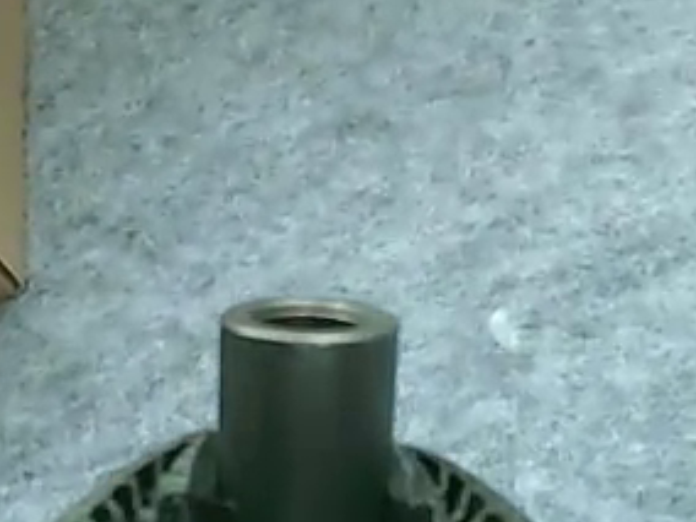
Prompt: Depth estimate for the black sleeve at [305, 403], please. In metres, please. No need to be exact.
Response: Roughly 0.11 m

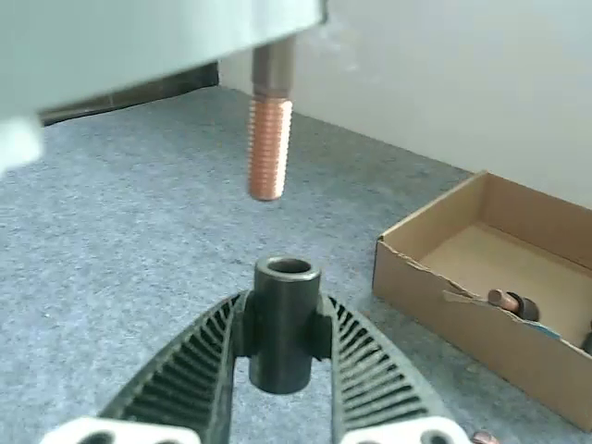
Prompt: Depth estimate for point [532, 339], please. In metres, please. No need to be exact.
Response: Roughly 0.22 m

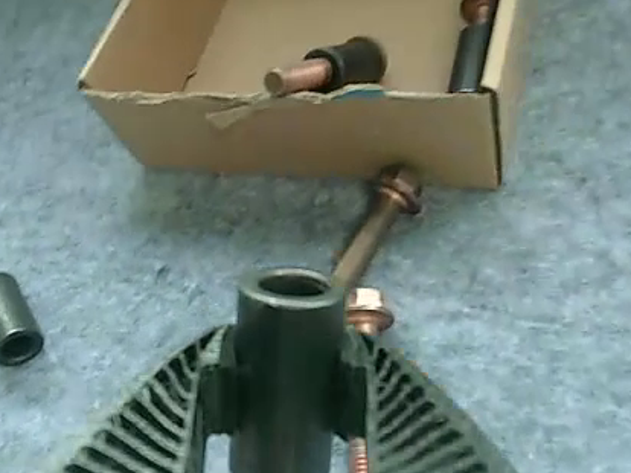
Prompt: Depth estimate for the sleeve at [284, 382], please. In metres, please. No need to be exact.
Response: Roughly 0.11 m

